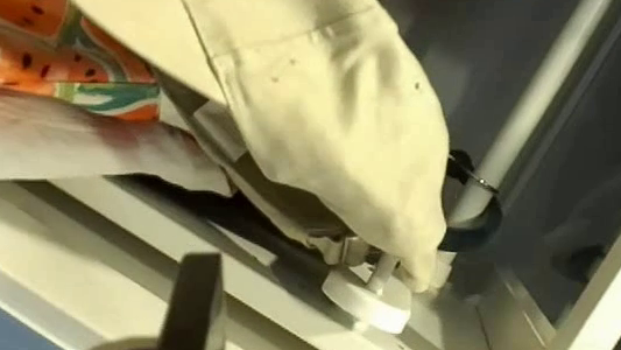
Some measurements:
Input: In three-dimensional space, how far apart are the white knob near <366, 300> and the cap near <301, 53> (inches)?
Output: roughly 5.7 in
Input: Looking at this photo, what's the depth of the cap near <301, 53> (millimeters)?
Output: roughly 323 mm
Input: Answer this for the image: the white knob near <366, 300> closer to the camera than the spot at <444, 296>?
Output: yes
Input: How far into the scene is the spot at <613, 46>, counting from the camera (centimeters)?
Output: roughly 95.9 cm
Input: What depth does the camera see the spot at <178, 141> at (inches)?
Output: roughly 17.8 in
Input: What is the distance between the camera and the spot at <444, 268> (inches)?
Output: roughly 28.1 in
